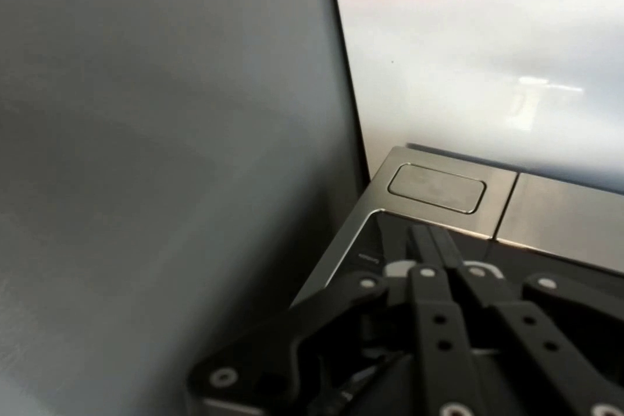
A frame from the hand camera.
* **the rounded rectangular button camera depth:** 12 inches
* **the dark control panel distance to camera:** 11 inches
